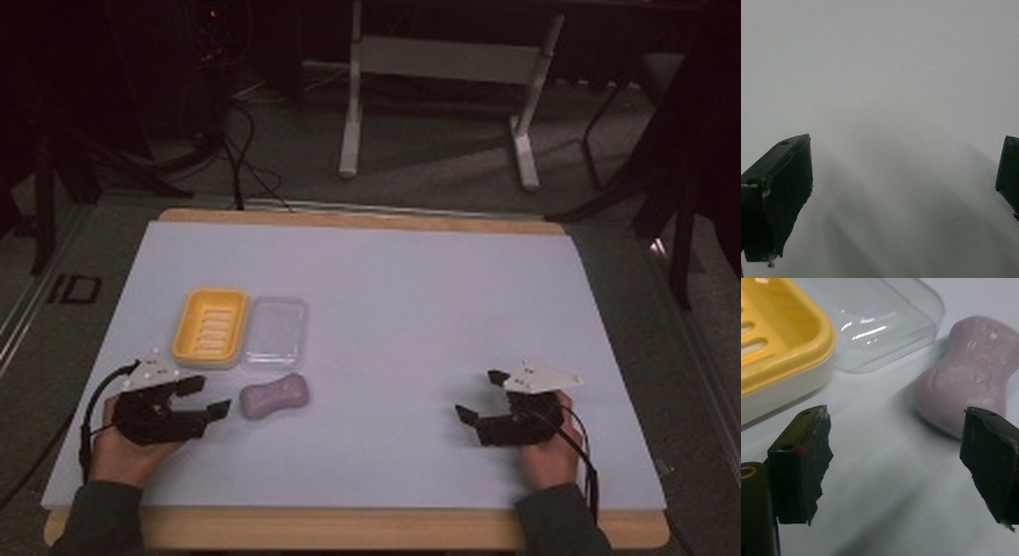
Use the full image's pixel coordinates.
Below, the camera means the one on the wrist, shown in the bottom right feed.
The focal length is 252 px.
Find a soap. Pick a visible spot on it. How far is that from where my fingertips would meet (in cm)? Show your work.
Where the fingertips would meet: pixel (894, 433), depth ≈ 11.4 cm
Soap: pixel (975, 374), depth ≈ 13.4 cm
Forward = object depth - fingertip depth = 13.4 - 11.4 = 2.0 cm
Right of the fingertips ≈ 4.5 cm
Down from the fingertips ≈ -3.0 cm
Straight-line distance = √(forward² + right² + down²) = √(2.0² + 4.5² + (-3.0)²) = 5.8 cm
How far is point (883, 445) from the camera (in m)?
0.14
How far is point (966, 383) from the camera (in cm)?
13.0
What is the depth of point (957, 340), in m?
0.15
